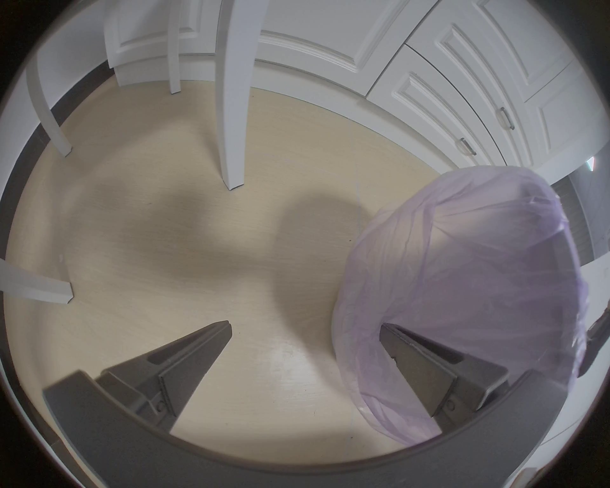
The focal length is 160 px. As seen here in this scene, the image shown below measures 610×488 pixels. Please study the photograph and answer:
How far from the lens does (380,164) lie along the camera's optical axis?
0.382 metres

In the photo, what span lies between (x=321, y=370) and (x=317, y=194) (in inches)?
10.87

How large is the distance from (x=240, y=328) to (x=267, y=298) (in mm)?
52

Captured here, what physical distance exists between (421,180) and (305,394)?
62.0 cm

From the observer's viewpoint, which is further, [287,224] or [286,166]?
[286,166]

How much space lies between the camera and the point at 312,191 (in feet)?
0.916

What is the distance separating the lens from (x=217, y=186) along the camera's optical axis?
22.5 centimetres

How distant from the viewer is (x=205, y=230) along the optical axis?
20.2cm

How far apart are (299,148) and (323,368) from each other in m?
0.384

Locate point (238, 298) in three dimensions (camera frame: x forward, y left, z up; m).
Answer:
(0.193, 0.082, -0.068)

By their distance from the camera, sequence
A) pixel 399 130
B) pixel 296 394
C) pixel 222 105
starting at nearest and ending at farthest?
pixel 222 105
pixel 296 394
pixel 399 130

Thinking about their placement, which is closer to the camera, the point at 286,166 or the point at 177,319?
the point at 177,319

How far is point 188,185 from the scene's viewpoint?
0.210 m

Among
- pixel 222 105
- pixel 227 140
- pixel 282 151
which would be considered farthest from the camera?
pixel 282 151

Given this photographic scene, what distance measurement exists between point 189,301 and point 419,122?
0.670m

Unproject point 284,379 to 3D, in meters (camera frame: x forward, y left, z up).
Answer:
(0.178, 0.025, -0.177)

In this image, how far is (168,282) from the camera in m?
0.168

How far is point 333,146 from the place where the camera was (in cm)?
34.0

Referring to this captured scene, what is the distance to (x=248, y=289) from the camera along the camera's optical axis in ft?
0.655

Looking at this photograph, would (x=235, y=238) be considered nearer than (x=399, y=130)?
Yes

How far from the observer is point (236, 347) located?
0.174m

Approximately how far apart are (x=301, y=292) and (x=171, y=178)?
265 mm

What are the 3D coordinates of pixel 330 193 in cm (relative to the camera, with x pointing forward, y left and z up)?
(29.0, -4.7, 9.3)
